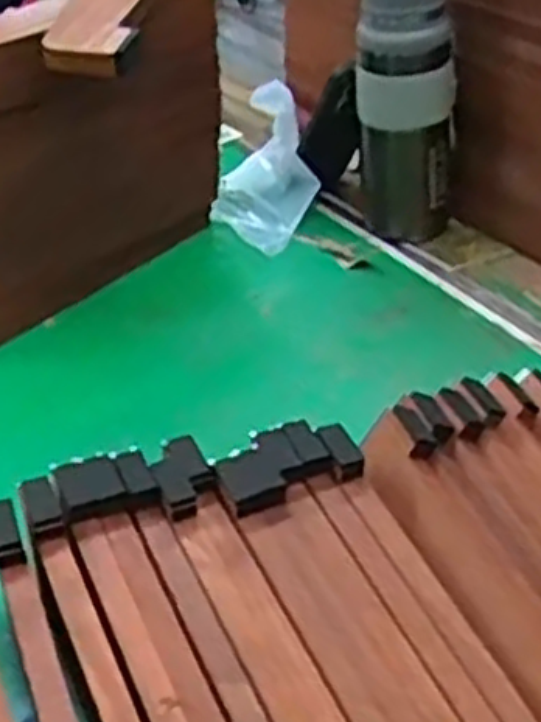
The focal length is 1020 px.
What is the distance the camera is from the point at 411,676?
0.46 metres

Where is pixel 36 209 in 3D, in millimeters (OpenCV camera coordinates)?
(-188, -122, 825)

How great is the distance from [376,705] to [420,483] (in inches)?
5.82

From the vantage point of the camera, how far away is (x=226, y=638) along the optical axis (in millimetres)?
476

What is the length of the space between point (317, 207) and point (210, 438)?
0.38m

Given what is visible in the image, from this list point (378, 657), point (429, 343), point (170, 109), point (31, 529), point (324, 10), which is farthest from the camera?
point (324, 10)

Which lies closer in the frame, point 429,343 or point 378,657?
point 378,657

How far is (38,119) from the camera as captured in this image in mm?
801

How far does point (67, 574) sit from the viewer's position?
1.663 ft

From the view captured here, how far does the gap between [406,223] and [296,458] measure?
0.44 metres

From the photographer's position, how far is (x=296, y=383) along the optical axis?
77.5 cm

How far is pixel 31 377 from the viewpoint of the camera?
788 mm

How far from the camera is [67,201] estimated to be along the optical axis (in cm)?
84.9

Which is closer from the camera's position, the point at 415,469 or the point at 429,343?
the point at 415,469

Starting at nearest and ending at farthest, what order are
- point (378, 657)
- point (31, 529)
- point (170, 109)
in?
point (378, 657) → point (31, 529) → point (170, 109)

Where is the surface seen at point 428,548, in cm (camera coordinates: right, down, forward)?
(8.2, 9.7, 52.8)

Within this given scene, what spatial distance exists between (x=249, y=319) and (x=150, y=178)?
164mm

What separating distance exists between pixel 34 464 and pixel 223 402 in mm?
145

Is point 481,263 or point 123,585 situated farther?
point 481,263

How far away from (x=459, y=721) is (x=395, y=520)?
12.0 centimetres

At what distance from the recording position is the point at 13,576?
496mm

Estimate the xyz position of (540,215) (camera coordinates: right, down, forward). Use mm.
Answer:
(226, -122, 866)

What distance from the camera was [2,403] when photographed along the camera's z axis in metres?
0.76
